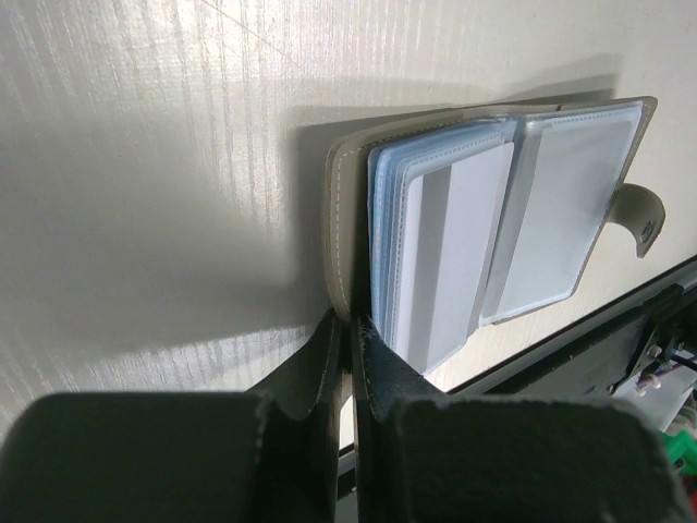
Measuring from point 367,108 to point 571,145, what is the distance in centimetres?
8.5

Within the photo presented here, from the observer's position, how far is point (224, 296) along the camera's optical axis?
128mm

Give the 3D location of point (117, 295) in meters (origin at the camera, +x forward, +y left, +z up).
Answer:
(0.109, 0.061, -0.007)

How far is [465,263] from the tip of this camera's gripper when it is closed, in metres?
0.05

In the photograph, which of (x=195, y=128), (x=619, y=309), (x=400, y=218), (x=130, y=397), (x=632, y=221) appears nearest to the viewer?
(x=130, y=397)

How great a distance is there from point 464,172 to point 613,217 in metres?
0.12

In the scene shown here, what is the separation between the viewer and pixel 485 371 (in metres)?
0.26

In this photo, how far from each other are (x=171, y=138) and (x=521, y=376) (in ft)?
0.90

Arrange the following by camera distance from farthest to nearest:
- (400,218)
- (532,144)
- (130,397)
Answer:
(532,144), (400,218), (130,397)

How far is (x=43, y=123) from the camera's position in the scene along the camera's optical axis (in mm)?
83

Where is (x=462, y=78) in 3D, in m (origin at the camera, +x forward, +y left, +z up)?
(0.135, -0.036, 0.061)

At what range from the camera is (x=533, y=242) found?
0.18m

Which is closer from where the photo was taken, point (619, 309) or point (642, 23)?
point (642, 23)

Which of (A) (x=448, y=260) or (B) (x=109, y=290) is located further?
(A) (x=448, y=260)

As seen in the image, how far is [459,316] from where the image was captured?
0.574ft

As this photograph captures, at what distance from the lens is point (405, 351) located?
0.515 ft

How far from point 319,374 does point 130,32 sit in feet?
0.26

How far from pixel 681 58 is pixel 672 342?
0.33m

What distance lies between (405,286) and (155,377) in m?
0.08

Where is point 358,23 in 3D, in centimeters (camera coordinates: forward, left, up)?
(10.7, -0.2, 6.3)

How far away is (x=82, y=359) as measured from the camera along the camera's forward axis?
0.371 ft

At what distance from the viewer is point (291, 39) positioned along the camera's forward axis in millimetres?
101

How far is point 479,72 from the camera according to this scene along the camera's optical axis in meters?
0.14

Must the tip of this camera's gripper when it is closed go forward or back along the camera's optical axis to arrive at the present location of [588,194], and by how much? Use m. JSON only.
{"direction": "forward", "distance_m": 0.029}

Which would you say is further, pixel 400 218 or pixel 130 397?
pixel 400 218

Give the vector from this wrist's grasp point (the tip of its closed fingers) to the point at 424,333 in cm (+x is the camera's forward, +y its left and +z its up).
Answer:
(1.1, -3.0, -0.8)

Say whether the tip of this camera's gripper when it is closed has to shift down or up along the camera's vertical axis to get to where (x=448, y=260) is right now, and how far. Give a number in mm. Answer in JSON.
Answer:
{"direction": "up", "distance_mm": 20}
